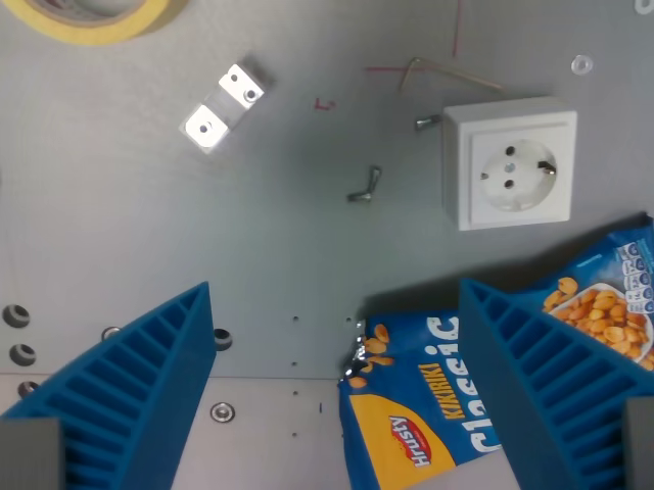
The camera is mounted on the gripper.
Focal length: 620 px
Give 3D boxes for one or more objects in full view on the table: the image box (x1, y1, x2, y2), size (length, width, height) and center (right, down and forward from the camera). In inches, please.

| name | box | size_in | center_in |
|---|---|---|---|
| white power socket | [442, 97, 577, 230] | [2.6, 2.4, 2.0] | [4.0, -1.9, 14.0] |

